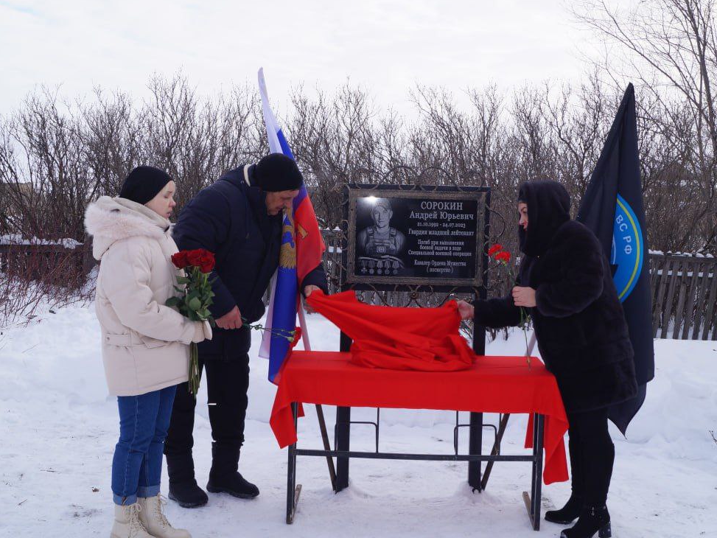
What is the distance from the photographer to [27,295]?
10381 mm

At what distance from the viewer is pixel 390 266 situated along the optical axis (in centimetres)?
493

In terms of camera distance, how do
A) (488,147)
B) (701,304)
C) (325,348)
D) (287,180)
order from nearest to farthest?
(287,180)
(325,348)
(701,304)
(488,147)

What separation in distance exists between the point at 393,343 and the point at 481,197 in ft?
4.34

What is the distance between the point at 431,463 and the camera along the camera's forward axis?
5476 millimetres

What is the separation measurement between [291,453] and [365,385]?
67cm

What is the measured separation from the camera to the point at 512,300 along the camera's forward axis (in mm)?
4278

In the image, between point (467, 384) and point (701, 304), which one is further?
point (701, 304)

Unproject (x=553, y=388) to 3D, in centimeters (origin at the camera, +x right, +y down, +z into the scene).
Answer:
(113, 69, 394)

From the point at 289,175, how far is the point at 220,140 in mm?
12324

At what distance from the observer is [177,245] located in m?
4.07

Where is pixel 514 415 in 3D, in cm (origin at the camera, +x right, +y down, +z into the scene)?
(153, 143, 666)

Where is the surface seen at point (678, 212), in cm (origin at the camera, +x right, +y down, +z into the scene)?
(559, -99, 1176)

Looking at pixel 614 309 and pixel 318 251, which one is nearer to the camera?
pixel 614 309

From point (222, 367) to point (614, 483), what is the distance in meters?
3.00

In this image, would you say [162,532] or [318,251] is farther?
[318,251]

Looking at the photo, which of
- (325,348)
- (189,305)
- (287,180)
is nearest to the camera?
(189,305)

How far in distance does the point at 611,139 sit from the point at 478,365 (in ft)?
5.82

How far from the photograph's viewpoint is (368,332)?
171 inches

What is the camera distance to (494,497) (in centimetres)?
473

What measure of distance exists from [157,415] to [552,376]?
7.34 ft

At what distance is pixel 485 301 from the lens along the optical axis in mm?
4363

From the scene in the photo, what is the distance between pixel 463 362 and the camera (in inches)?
166
